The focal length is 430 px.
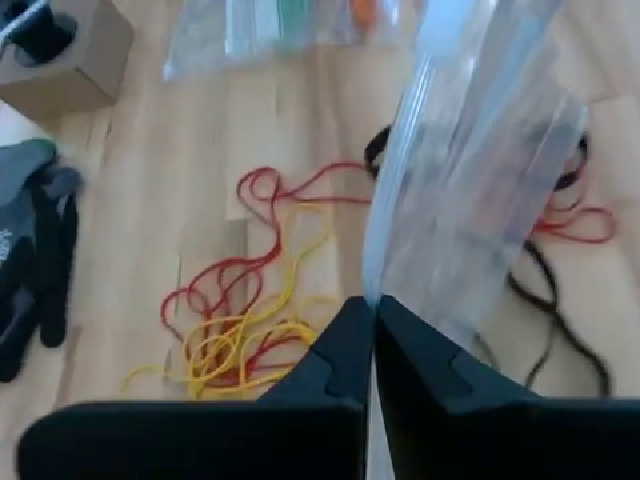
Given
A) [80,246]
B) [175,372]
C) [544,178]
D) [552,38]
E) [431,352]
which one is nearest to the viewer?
[431,352]

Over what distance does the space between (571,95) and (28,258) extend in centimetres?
45.1

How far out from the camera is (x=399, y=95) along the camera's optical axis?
1.155 ft

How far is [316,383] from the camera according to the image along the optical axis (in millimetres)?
62

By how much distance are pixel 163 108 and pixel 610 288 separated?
398 mm

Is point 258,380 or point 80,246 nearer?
point 258,380

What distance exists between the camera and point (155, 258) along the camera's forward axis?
350 millimetres

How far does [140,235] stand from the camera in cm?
36.4

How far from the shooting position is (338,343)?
0.249 feet

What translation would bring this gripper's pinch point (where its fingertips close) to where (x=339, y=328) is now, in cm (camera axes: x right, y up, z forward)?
(-1.0, 0.3, -2.6)

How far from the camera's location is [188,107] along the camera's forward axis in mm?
412

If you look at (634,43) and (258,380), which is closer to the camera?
(258,380)

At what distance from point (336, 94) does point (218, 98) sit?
0.115 meters

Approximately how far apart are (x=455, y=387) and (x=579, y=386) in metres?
0.223

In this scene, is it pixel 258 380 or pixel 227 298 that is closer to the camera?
pixel 258 380

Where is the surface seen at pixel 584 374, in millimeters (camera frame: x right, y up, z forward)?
(150, -76, 237)

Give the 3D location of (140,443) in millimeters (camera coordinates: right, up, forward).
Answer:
(-14, -16, 34)

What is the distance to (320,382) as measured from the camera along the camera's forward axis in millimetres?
63

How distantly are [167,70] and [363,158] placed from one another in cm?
24.1

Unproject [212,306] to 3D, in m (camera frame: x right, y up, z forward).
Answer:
(-0.078, -0.048, 0.318)

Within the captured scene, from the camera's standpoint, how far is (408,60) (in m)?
0.365

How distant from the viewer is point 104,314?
34.1 cm

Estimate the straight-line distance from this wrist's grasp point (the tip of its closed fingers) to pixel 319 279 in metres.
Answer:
0.197

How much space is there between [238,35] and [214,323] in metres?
0.292

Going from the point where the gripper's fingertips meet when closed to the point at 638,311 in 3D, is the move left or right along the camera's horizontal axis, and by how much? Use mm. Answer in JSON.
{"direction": "right", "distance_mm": 172}

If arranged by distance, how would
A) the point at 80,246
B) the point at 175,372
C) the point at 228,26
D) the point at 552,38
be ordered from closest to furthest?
the point at 175,372
the point at 552,38
the point at 80,246
the point at 228,26

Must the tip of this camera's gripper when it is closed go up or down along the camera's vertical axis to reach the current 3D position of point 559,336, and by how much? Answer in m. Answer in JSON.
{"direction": "down", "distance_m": 0.037}
